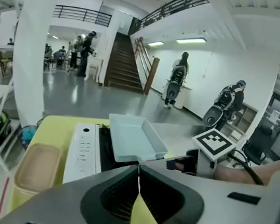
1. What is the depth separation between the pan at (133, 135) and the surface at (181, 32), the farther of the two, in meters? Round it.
~2.3m.
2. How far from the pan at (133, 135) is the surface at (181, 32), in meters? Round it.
~3.9m.
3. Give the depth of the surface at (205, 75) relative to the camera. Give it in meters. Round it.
~2.7m.
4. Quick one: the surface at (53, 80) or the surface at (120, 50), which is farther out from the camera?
The surface at (120, 50).
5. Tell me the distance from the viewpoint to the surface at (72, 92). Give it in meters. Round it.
~1.8m.
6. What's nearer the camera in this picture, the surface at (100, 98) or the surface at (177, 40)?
The surface at (100, 98).
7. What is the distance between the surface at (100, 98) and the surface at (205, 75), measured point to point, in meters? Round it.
~3.0m.
